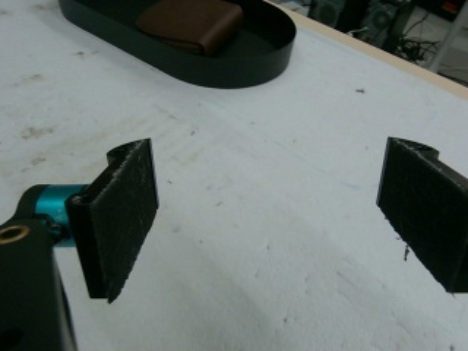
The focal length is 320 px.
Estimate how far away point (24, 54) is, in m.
0.299
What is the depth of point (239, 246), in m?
0.188
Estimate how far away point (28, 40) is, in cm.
31.7
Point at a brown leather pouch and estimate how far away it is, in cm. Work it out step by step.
Location: (193, 25)
Edges: (138, 27), (239, 27)
Span in pixels = 239 - 138 = 101 px
Physical span ~ 10.5 cm
Depth = focal length * physical span / span in pixels = 320 * 10.5 / 101 = 33.3 cm
